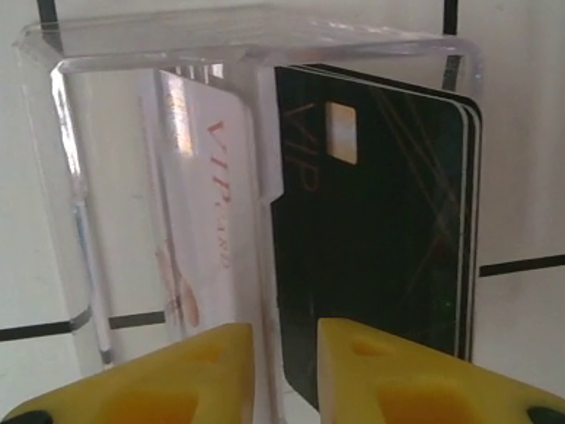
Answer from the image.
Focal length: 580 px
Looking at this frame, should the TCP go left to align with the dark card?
no
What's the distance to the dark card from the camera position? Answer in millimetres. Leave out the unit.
104
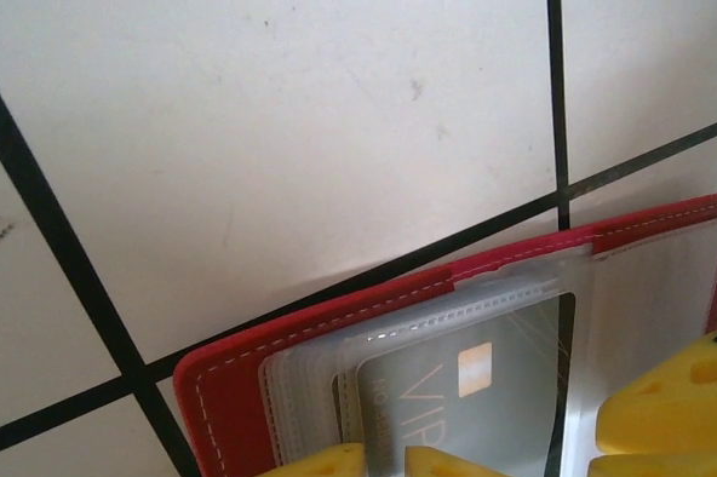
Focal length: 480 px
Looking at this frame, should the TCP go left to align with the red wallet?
no
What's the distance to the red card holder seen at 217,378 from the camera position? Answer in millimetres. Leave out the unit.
81
